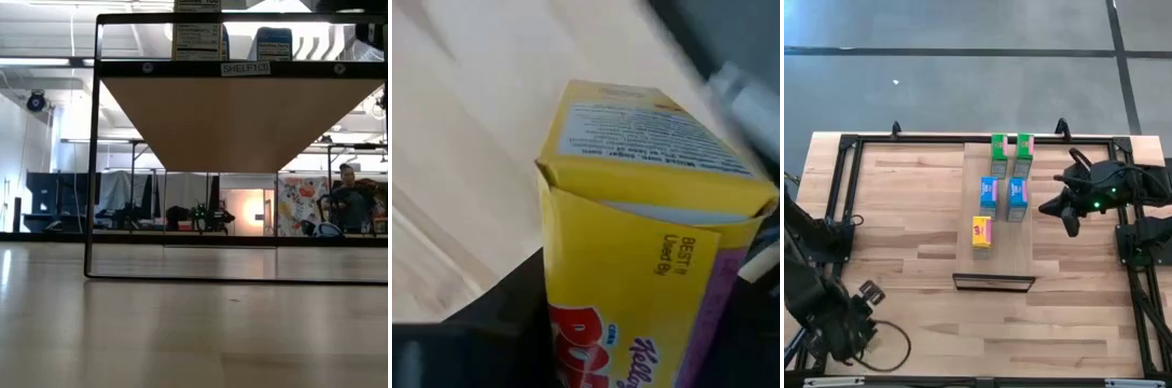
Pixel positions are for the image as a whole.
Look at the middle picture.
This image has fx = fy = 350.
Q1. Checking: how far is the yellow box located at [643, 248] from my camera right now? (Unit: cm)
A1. 5.6

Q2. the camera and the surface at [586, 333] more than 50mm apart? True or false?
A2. true

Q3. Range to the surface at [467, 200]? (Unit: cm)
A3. 25.3

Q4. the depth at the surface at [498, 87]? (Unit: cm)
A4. 23.8

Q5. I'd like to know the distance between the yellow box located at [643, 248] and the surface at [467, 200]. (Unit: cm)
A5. 21.8

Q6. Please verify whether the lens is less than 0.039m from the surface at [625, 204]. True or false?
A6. false

